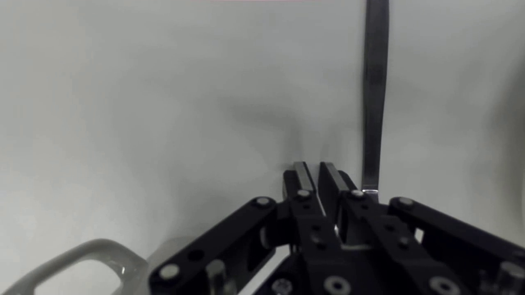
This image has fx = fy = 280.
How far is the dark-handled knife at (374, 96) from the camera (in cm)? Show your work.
Actual size ~ 1.2 cm
Opposite edges: (362, 96), (384, 96)
Size in pixels = 384 - 362 = 22 px
Distance = focal length * actual size / size in pixels = 280 * 1.2 / 22 = 15.3 cm
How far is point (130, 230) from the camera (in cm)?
18.7
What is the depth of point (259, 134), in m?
0.166
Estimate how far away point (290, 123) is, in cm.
16.3
